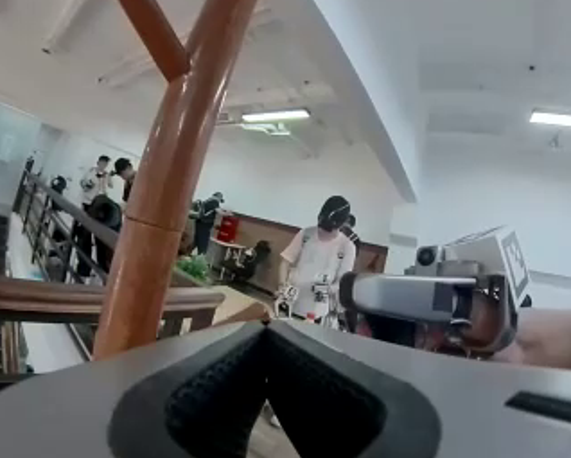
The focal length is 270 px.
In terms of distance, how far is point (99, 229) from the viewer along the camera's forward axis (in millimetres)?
1363

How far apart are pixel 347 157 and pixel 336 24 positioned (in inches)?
146.24

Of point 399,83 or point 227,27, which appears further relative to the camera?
point 399,83

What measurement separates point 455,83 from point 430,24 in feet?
3.04

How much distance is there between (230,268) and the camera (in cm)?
515.0

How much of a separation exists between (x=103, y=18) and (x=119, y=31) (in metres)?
0.32

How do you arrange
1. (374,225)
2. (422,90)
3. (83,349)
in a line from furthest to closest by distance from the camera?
1. (374,225)
2. (422,90)
3. (83,349)

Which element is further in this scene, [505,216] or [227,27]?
[505,216]

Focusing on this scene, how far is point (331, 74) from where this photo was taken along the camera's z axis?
1.30 metres

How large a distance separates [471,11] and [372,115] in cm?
153.2

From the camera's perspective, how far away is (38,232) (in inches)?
92.06

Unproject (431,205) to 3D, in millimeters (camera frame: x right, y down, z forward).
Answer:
(2152, -302, 3732)

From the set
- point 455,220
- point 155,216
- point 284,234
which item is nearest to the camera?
point 155,216

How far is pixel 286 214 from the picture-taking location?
5.09 metres

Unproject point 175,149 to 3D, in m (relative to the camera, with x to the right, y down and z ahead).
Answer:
(-0.055, -0.039, 0.124)

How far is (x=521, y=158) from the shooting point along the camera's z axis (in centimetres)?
307.5

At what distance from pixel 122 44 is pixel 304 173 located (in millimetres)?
3894

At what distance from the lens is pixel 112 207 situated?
1547 millimetres

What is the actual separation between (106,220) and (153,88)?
14.632ft

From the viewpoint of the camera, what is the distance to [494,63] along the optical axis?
211.9 cm

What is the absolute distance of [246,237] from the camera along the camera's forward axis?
17.985 ft

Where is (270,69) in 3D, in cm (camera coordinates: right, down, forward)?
(-18.9, -213.5, 322.4)

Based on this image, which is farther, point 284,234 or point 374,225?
point 284,234
